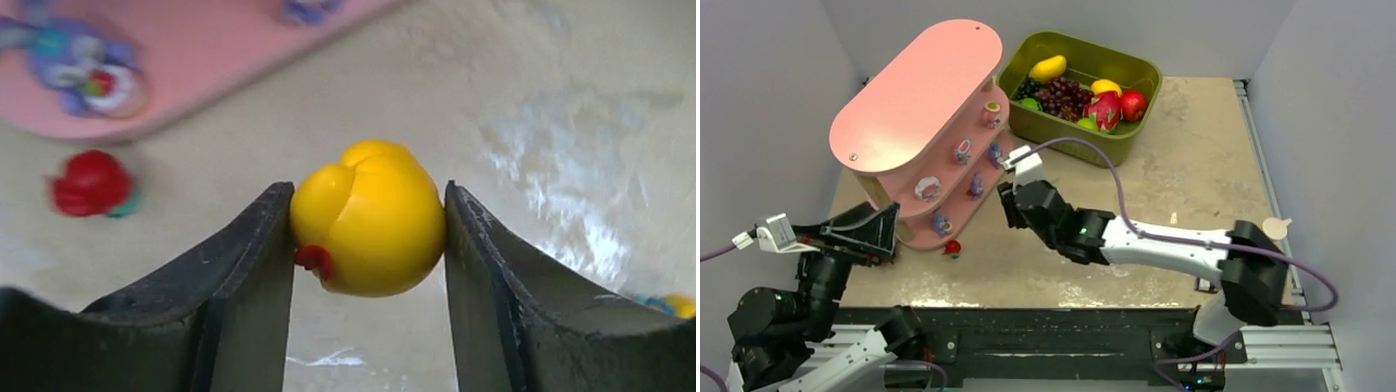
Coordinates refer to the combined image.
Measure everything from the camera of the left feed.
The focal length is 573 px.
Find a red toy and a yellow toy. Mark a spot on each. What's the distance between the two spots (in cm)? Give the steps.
Red toy: pixel (91, 183), depth ≈ 27.7 cm
Yellow toy: pixel (367, 224), depth ≈ 13.4 cm
Offset in the image plane ≈ 13.7 cm
Depth offset = 27.7 - 13.4 = 14.3 cm
Distance = sqrt(offset in the image plane^2 + depth offset^2) = sqrt(13.7^2 + 14.3^2) = 19.8 cm
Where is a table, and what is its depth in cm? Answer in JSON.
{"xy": [596, 134], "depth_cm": 31.7}
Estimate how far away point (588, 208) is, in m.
0.31
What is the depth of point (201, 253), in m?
0.10
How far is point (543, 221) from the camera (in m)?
0.31
